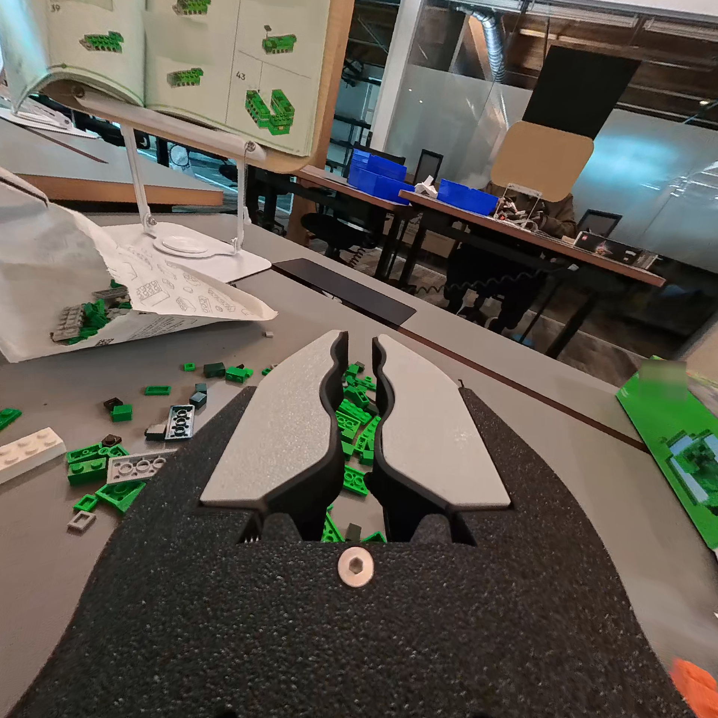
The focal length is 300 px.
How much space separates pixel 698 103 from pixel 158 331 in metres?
4.172

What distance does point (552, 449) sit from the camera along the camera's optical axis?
31.5cm

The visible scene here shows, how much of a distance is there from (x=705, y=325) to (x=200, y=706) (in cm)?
438.8

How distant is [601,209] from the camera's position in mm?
2894

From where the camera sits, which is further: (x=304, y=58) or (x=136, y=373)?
(x=304, y=58)

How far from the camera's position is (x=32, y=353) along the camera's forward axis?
0.231m

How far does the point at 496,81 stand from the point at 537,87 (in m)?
2.605

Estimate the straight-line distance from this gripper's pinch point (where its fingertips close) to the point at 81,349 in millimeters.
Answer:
255

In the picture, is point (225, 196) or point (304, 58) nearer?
point (304, 58)

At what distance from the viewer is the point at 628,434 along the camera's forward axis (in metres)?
0.381

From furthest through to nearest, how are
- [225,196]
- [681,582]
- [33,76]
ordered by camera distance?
[225,196], [33,76], [681,582]

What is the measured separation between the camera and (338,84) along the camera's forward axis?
236.8 centimetres

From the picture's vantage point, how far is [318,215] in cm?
235.6

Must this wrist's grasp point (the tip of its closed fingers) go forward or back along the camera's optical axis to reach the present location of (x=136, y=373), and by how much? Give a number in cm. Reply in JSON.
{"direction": "forward", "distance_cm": 10.5}

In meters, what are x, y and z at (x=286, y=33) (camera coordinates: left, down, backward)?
(0.085, -0.383, -0.354)

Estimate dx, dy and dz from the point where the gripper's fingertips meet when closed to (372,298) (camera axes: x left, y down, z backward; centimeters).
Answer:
(-2.4, -9.6, -38.7)

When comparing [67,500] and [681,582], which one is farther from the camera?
[681,582]

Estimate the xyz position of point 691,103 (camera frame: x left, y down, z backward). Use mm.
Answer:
(-2706, -2083, -2451)

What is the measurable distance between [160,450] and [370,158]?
1.985 m

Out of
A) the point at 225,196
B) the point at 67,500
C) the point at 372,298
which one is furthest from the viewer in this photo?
the point at 225,196

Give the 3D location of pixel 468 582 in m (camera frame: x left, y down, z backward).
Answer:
(-0.017, 0.035, -0.048)

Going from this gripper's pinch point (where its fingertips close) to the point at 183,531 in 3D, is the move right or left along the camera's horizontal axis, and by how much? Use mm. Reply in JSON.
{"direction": "left", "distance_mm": 34}

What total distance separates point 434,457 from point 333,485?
0.086 ft

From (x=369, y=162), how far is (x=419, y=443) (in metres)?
2.064

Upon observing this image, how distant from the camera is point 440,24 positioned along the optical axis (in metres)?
3.001

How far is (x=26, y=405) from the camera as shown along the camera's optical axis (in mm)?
199

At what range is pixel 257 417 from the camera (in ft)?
0.271
